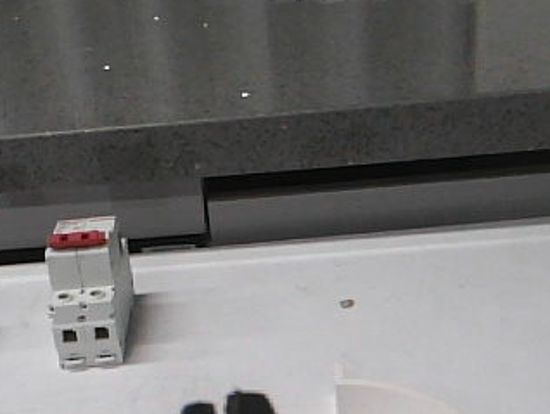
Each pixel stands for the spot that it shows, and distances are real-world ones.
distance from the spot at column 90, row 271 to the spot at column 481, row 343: 0.22 meters
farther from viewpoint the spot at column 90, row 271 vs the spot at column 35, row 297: the spot at column 35, row 297
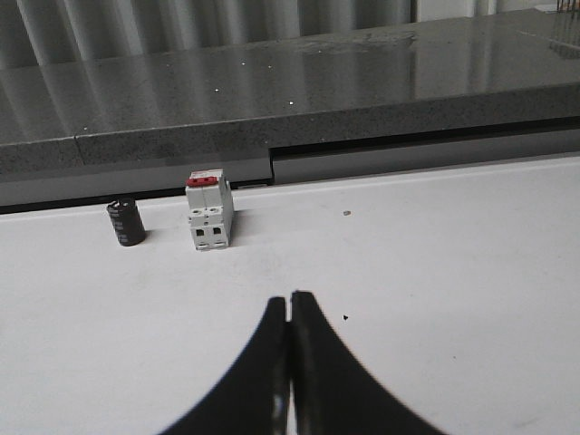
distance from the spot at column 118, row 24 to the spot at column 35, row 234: 0.68 meters
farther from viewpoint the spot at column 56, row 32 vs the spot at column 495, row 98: the spot at column 56, row 32
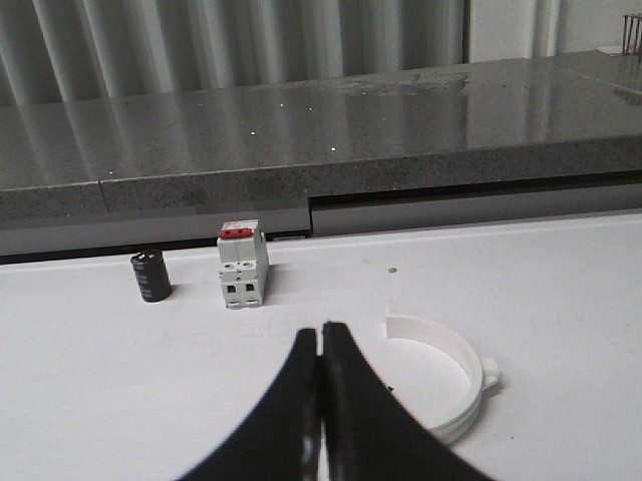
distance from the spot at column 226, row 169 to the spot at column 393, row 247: 0.21 meters
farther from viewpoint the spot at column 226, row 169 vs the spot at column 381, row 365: the spot at column 226, row 169
